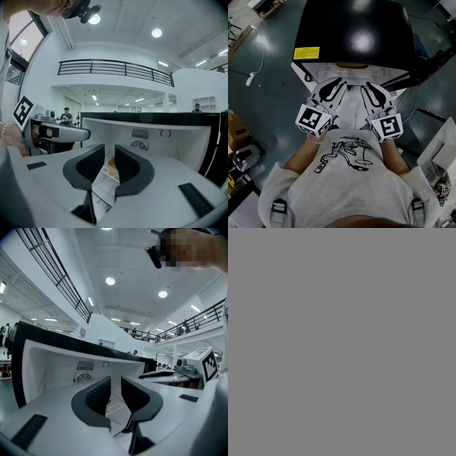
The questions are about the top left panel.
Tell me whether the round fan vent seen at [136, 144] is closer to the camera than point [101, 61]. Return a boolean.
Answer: True
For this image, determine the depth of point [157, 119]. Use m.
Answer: Around 0.112 m.
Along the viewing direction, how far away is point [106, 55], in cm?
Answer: Around 263.0 cm.
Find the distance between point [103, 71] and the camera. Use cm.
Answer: Around 262.6 cm.
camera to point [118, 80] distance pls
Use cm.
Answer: Around 256.3 cm.
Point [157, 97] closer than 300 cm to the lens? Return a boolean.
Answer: False
